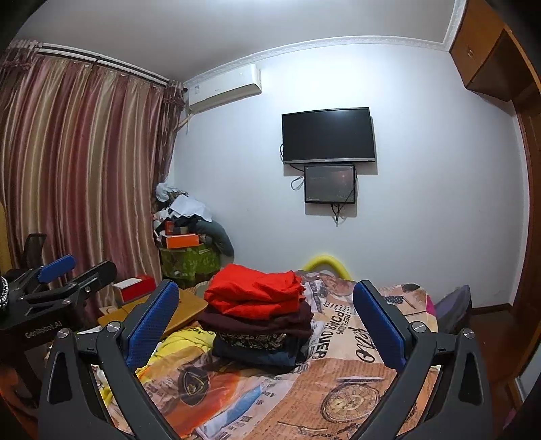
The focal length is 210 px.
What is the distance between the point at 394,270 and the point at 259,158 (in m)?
1.444

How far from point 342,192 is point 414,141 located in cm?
72.7

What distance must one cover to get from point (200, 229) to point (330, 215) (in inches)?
41.33

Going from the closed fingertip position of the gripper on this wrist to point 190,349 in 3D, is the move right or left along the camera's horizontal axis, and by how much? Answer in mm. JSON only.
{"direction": "left", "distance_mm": 224}

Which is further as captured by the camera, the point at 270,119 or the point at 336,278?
the point at 270,119

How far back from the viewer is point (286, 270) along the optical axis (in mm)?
1733

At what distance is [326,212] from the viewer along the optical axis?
60.79 inches

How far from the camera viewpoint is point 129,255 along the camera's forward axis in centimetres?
151.4

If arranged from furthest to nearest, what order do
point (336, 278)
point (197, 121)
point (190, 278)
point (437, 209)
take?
point (197, 121) → point (190, 278) → point (437, 209) → point (336, 278)

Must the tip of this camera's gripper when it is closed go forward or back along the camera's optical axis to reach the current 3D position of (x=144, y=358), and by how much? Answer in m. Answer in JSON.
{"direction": "back", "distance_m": 0.038}

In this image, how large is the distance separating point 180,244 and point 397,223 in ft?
5.469

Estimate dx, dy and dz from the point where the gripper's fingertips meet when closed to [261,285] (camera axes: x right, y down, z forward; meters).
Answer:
(-0.006, 0.101, 0.331)

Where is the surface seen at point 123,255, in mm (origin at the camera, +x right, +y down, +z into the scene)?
(-1191, 266, 1473)

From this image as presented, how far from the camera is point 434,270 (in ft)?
3.945

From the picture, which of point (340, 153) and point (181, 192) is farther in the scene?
point (181, 192)

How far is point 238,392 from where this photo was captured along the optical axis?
39.4 cm

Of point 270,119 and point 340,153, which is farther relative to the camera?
point 270,119

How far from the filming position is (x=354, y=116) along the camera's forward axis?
51.21 inches

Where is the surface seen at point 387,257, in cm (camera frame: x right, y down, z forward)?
(94.6, 24.8, 137.4)

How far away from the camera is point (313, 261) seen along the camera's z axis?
1601 millimetres

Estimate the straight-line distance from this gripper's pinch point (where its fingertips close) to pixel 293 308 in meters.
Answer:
0.365

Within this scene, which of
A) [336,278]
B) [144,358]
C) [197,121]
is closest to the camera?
[144,358]

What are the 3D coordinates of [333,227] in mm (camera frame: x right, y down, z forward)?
(536, 24, 1533)

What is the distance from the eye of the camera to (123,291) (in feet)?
3.142

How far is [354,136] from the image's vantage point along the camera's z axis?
1.323 m

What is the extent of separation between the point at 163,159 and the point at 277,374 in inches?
85.00

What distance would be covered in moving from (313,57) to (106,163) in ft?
6.702
